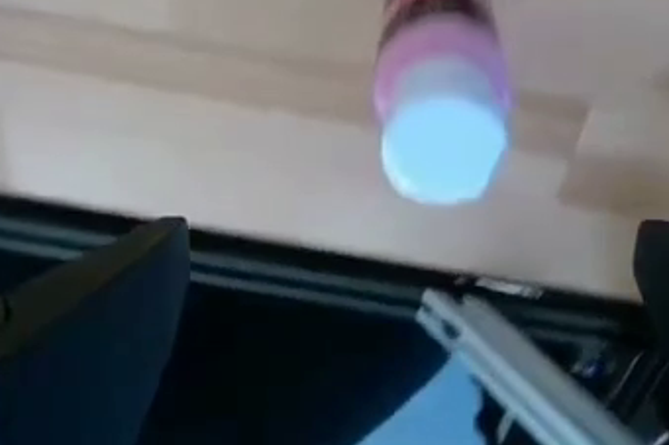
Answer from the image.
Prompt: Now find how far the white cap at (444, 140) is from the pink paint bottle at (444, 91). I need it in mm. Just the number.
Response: 10

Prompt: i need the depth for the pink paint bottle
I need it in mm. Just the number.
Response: 131

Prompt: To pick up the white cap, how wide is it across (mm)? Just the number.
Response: 25

